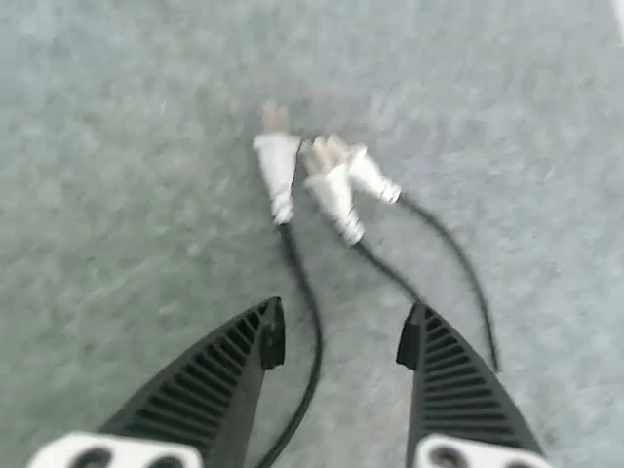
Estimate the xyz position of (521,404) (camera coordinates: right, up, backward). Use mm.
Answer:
(116, -99, -257)

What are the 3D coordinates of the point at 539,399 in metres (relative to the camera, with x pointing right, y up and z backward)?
(0.130, -0.098, -0.263)

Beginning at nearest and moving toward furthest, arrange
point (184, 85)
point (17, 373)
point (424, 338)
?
point (424, 338) < point (17, 373) < point (184, 85)

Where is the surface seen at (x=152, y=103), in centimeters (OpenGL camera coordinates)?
(-7.4, 5.7, -19.4)

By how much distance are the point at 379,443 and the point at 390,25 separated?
23.1 centimetres

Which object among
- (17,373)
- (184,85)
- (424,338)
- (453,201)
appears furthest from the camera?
(453,201)

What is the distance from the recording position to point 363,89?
0.25 metres

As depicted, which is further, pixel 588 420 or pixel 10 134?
pixel 588 420

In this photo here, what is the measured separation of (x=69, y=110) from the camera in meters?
0.18

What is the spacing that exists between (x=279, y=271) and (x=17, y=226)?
0.343ft

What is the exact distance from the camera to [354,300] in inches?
8.69

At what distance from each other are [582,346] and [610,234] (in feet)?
0.30

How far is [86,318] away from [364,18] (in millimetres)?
213

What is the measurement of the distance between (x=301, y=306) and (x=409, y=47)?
0.17 metres

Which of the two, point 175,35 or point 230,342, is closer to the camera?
point 230,342

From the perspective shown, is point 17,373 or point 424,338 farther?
point 17,373

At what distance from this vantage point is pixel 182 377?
91 mm

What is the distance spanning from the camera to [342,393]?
0.685 ft

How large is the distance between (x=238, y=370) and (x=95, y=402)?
0.324 feet

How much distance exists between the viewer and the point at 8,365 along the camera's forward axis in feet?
0.51

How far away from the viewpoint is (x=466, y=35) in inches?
11.49

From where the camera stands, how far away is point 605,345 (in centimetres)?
29.9

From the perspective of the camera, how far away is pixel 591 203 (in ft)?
1.05
